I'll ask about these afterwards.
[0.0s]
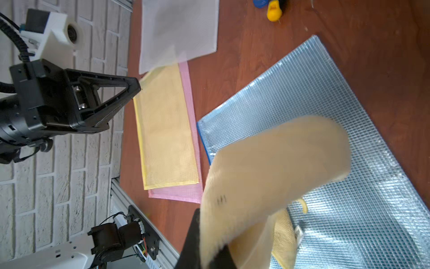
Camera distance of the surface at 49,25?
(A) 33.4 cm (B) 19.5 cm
B
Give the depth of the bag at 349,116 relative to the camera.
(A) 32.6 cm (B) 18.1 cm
B
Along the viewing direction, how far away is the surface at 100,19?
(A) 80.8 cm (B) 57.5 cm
B
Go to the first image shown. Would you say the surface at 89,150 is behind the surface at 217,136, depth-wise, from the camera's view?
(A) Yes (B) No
A
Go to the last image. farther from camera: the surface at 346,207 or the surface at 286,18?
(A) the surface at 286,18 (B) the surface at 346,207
A
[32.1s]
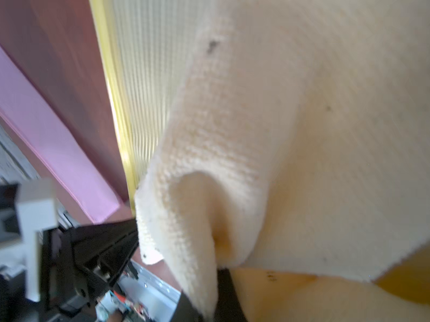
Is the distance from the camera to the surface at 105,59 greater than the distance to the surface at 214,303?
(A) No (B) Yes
B
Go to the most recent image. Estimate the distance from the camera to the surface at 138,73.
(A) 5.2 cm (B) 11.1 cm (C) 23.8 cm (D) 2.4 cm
B
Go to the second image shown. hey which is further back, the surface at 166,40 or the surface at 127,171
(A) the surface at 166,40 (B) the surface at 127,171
B
